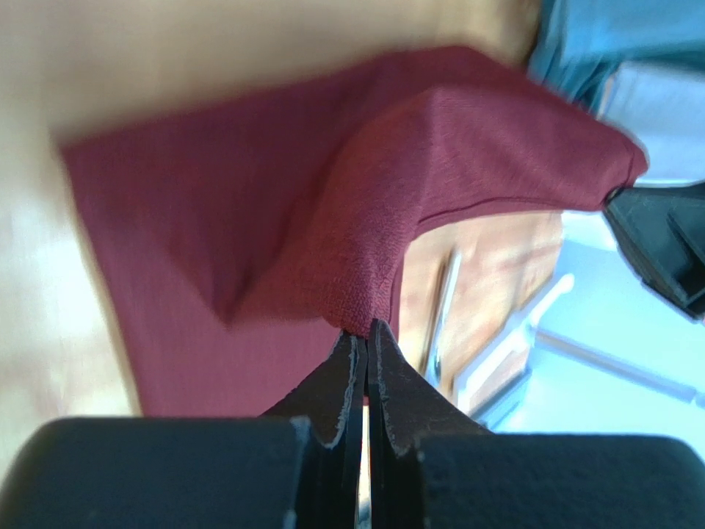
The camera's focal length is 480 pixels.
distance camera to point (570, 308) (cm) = 85
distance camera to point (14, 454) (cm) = 23
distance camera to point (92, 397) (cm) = 25
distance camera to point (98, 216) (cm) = 22
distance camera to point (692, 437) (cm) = 79
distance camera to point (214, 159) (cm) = 26
